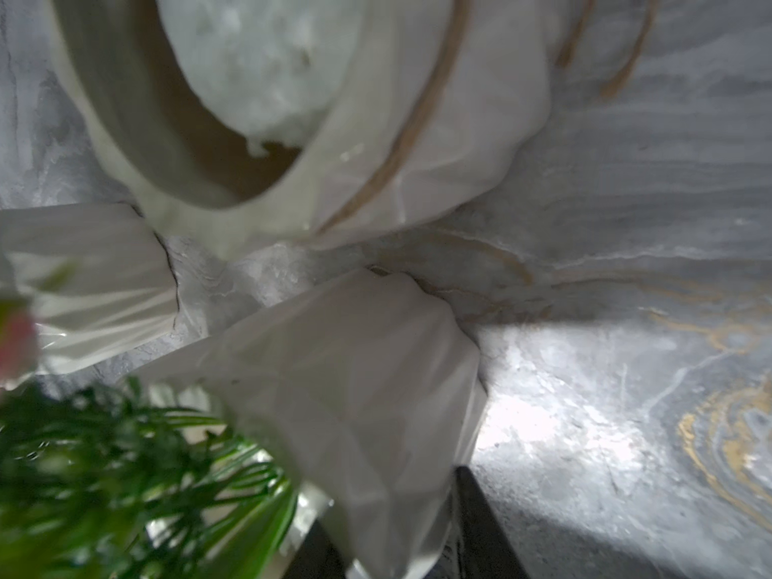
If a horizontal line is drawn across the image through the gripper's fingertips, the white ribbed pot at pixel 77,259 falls above it.
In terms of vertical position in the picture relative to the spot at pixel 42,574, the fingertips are further up.
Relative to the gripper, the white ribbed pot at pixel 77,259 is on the left.
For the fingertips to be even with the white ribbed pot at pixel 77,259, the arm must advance 10.2 centimetres.
